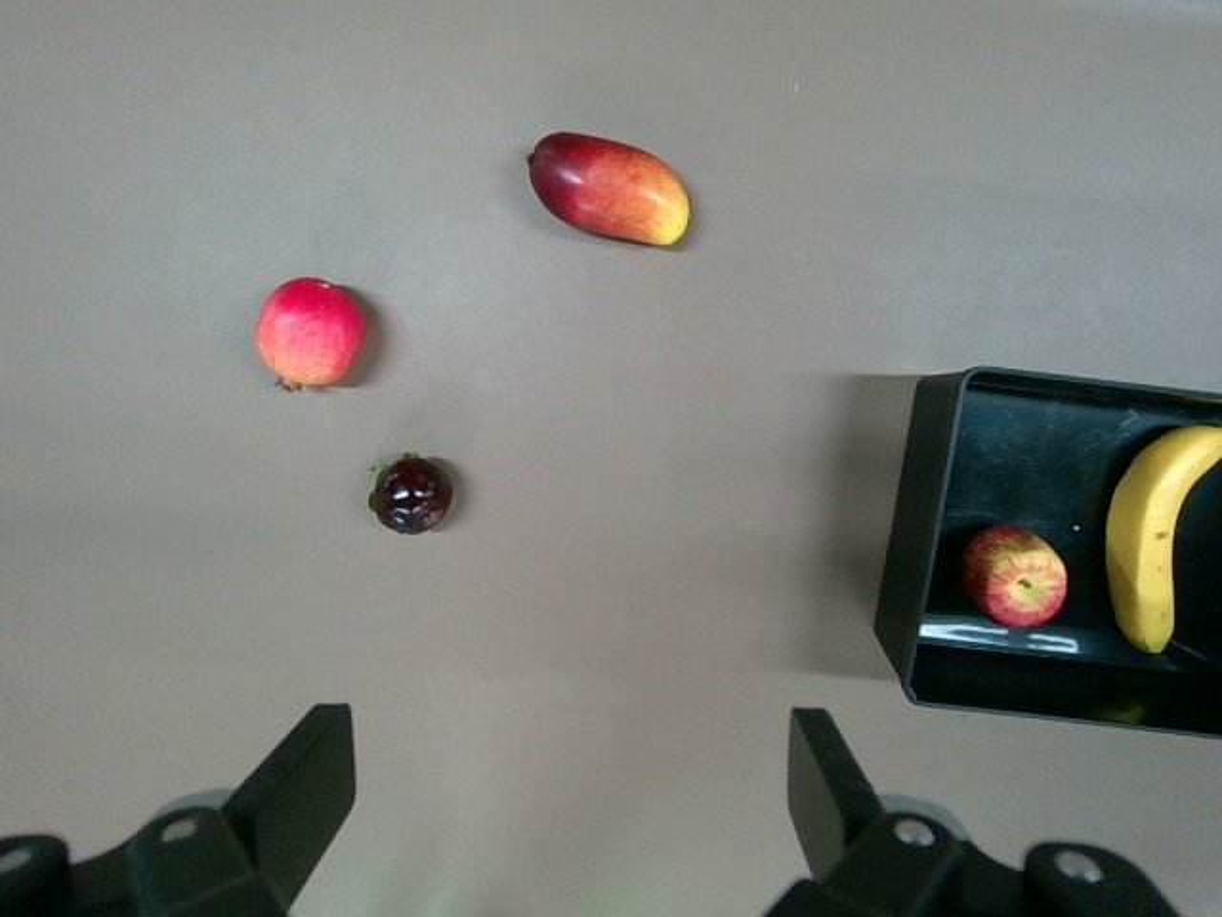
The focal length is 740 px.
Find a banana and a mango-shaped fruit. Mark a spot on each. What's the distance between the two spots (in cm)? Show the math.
Banana: pixel (1152, 533), depth ≈ 56.0 cm
Mango-shaped fruit: pixel (608, 188), depth ≈ 51.4 cm
Gap in the image plane ≈ 48.2 cm
Depth gap = 56.0 - 51.4 = 4.6 cm
Distance = sqrt(gap in the image plane^2 + depth gap^2) = sqrt(48.2^2 + 4.6^2) = 48.4 cm
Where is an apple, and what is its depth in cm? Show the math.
Position in the image: (1012, 577)
Edge pixels: (982, 609), (1047, 544)
Size in pixels = sqrt((1047 - 982)^2 + (609 - 544)^2) = 92 px
Real size ≈ 6.7 cm
Distance from the camera = focal length * real size / size in pixels = 740 * 6.7 / 92 = 53.9 cm
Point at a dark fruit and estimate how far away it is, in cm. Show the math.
Position in the image: (411, 493)
Edge pixels: (369, 495), (451, 495)
Size in pixels = 451 - 369 = 82 px
Real size ≈ 6.2 cm
Distance from the camera = focal length * real size / size in pixels = 740 * 6.2 / 82 = 56.0 cm
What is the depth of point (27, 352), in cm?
59.7
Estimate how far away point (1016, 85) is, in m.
0.550
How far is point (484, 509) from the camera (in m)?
0.612
